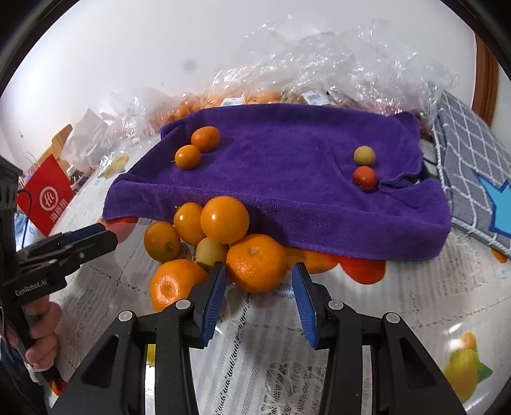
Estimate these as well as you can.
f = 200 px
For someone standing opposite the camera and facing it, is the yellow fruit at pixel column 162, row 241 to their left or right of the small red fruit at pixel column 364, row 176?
Right.
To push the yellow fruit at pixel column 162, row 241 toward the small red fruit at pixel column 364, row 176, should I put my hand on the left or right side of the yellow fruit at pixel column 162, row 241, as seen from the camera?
Left.
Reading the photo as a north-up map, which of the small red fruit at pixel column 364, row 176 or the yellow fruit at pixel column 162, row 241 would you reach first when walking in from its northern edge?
The small red fruit.
